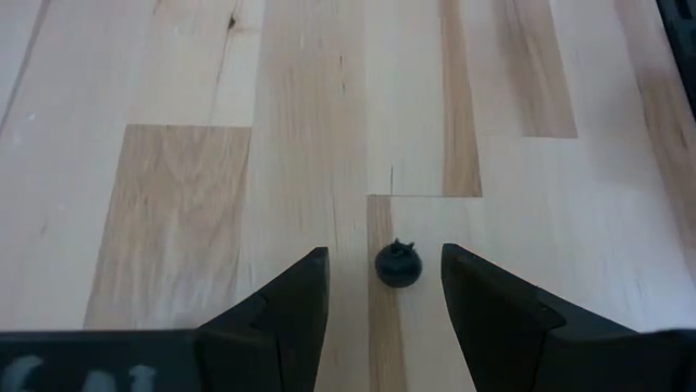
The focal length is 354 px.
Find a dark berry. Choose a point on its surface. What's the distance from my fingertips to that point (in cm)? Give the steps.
Where the fingertips would meet: pixel (383, 261), depth ~ 11.0 cm
Dark berry: pixel (396, 265), depth ~ 11.4 cm
Forward = object depth - fingertip depth = 11.4 - 11.0 = 0.4 cm
Right of the fingertips ~ 0.5 cm
Down from the fingertips ~ 0.2 cm
Distance = sqrt(forward**2 + right**2 + down**2) = sqrt(0.4**2 + 0.5**2 + 0.2**2) = 0.7 cm
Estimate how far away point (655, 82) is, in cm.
15.2
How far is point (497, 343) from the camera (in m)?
0.073
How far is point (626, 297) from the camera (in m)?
0.123
